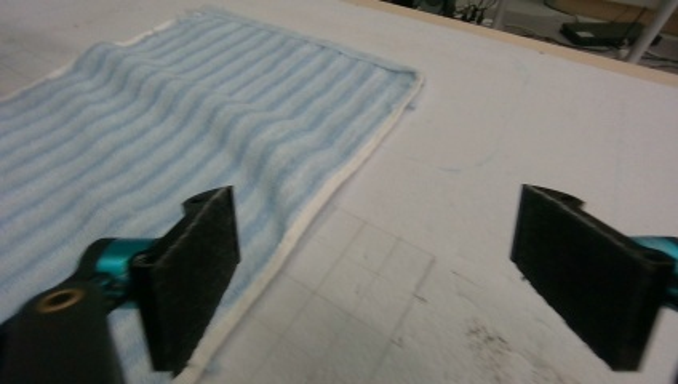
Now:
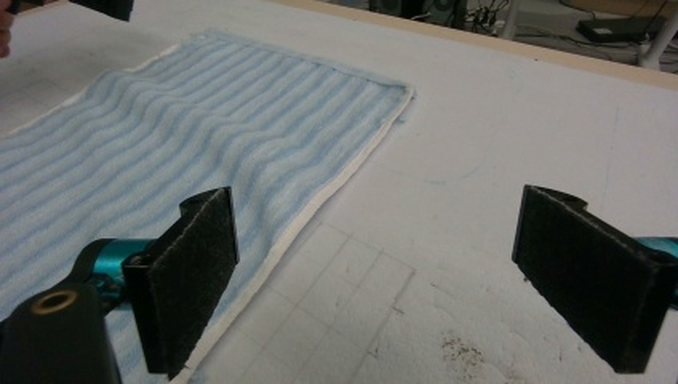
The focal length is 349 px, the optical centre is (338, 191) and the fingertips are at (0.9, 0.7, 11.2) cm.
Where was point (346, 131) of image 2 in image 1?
[356, 115]
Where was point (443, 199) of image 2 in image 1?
[459, 186]
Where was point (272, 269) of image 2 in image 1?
[287, 254]
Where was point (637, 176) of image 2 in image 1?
[645, 171]
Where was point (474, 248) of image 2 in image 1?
[492, 237]
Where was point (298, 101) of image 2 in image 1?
[304, 83]
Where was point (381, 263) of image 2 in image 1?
[399, 250]
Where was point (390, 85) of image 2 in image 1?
[399, 71]
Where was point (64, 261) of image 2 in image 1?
[57, 243]
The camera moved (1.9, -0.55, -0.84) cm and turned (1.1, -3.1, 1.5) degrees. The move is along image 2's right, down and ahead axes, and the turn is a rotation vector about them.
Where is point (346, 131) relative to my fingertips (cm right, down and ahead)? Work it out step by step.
In image 1: (356, 115)
Lens distortion: small
Without the rotation = (356, 115) rotated by (-1.1, 3.1, -1.5) degrees = (373, 121)
Shift in x = 373 − 346 = 27 px
Pixels from centre = 373 − 338 = 35 px
Depth = (focal length × move right − pixels from centre × move ahead) ÷ shift = (349 × 1.9 − 35 × (-0.84)) ÷ 27 = (663.1 − (-29.4)) ÷ 27 = 692.5 ÷ 27 = 25.6 cm
Right of the camera = (x − centre x) × depth ÷ focal length = (346 − 338) × 25.6 ÷ 349 = 0.6 cm
Down from the camera = (y − centre y) × depth ÷ focal length = (131 − 191) × 25.6 ÷ 349 = -4.4 cm
From the fingertips = (right, down, depth) − fingertips = (0.6, -4.4, 25.6) − (0.9, 0.7, 11.2) = (-0.3, -5.1, 14.4) cm
Would closing now pinch that exact spot? no
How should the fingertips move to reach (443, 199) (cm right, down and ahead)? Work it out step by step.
In image 1: (459, 186)
Lens distortion: small
Without the rotation = (459, 186) rotated by (-1.1, 3.1, -1.5) degrees = (480, 189)
Shift in x = 480 − 443 = 37 px
Pixels from centre = 480 − 338 = 142 px
Depth = (focal length × move right − pixels from centre × move ahead) ÷ shift = (349 × 1.9 − 142 × (-0.84)) ÷ 37 = (663.1 − (-119.28)) ÷ 37 = 782.38 ÷ 37 = 21.1 cm
Right of the camera = (x − centre x) × depth ÷ focal length = (443 − 338) × 21.1 ÷ 349 = 6.3 cm
Down from the camera = (y − centre y) × depth ÷ focal length = (199 − 191) × 21.1 ÷ 349 = 0.5 cm
From the fingertips = (right, down, depth) − fingertips = (6.3, 0.5, 21.1) − (0.9, 0.7, 11.2) = (5.4, -0.2, 9.9) cm
Would closing now pinch that exact spot? no
